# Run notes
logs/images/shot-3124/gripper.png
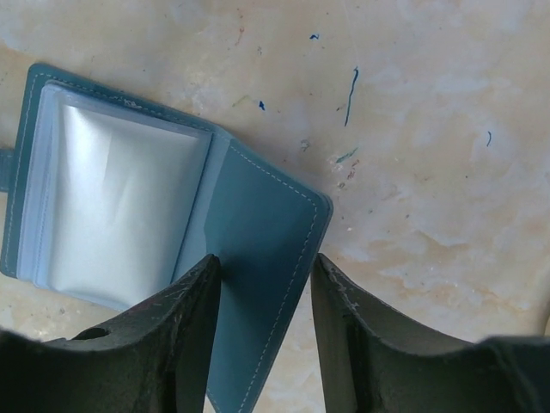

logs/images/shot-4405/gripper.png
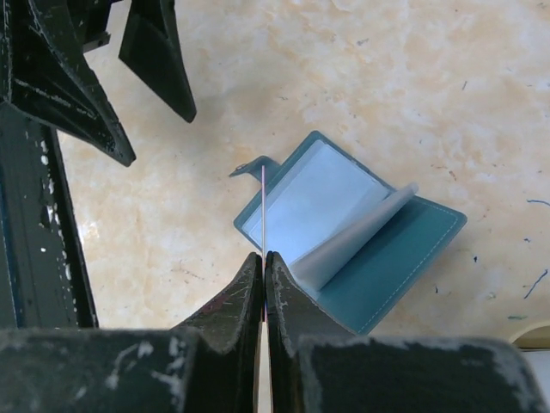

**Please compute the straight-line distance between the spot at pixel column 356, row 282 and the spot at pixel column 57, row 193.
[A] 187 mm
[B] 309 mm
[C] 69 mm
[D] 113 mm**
B

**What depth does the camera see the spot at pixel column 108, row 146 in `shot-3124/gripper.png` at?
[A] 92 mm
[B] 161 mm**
B

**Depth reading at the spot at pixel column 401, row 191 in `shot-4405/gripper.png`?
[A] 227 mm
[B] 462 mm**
A

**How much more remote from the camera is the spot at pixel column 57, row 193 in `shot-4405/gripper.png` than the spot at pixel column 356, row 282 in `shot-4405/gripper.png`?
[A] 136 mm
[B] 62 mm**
A

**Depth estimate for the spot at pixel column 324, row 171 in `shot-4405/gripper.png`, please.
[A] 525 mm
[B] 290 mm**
B

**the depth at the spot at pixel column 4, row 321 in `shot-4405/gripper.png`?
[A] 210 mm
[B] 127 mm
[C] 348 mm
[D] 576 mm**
C

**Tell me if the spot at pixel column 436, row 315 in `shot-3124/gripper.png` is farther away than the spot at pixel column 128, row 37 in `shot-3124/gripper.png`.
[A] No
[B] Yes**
B

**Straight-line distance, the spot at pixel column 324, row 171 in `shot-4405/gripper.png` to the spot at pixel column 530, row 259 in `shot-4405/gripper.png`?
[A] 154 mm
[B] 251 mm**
A

